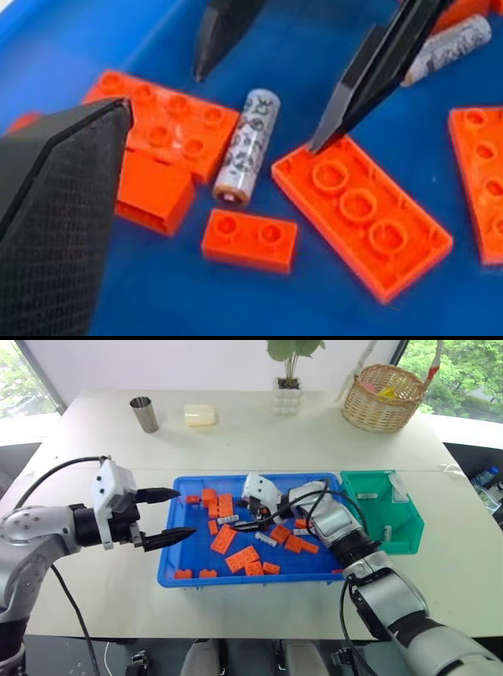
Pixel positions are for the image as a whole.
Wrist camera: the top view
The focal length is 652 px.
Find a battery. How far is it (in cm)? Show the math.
Location: (248, 148)
Edge pixels: (227, 203), (270, 89)
Size in the image = √((270 − 227)² + (203 − 89)²) = 122 px
Actual size ≈ 4.6 cm
Distance = focal length × actual size ÷ size in the image = 652 × 4.6 ÷ 122 = 24.6 cm
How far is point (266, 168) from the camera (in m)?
0.238
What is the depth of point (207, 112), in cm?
23.8
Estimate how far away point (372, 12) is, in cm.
28.8
